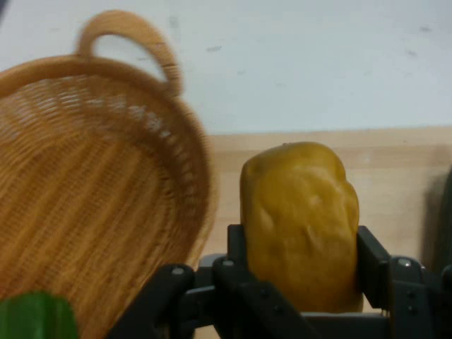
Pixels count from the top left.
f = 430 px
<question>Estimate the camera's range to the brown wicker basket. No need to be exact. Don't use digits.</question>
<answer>Forty-three centimetres</answer>
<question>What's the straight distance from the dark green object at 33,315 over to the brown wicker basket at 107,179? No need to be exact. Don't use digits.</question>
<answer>Fifteen centimetres</answer>
